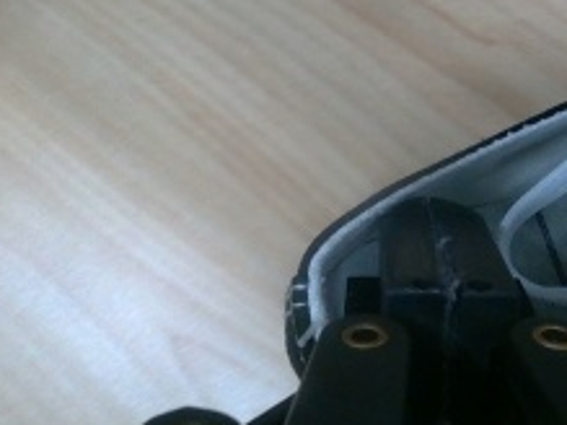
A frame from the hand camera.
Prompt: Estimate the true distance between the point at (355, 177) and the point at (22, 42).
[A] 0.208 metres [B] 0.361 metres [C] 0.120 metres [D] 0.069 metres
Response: [C]

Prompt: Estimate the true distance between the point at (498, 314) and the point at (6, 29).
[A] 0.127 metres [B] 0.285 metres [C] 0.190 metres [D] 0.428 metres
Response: [C]

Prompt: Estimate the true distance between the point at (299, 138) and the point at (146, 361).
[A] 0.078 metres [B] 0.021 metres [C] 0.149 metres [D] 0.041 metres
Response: [A]

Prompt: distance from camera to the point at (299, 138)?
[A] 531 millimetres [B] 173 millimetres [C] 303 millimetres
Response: [B]

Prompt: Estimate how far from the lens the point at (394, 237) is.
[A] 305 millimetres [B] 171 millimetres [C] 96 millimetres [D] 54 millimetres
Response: [C]

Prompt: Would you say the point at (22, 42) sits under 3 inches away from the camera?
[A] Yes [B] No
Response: [B]

